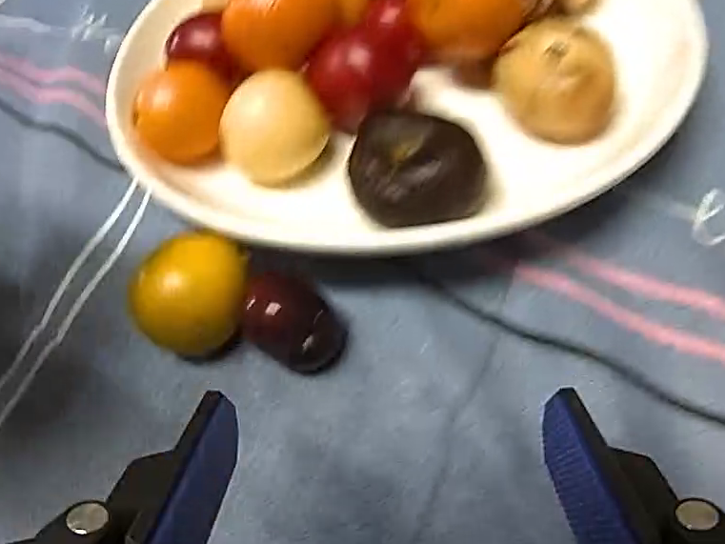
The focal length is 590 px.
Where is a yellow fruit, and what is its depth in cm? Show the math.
Location: (187, 285)
Opposite edges: (180, 356), (193, 232)
Size in pixels = √((193 − 180)² + (356 − 232)²) = 125 px
Physical size ≈ 3.9 cm
Depth = focal length × physical size / size in pixels = 590 × 3.9 / 125 = 18.4 cm
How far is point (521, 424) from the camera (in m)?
0.158
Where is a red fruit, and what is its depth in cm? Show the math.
Location: (355, 70)
Opposite edges: (319, 98), (399, 46)
Size in pixels = √((399 − 319)² + (98 − 46)²) = 95 px
Physical size ≈ 3.4 cm
Depth = focal length × physical size / size in pixels = 590 × 3.4 / 95 = 21.1 cm
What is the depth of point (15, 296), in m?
0.211
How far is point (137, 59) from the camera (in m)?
0.243
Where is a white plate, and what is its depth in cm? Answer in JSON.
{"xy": [647, 13], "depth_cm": 22.2}
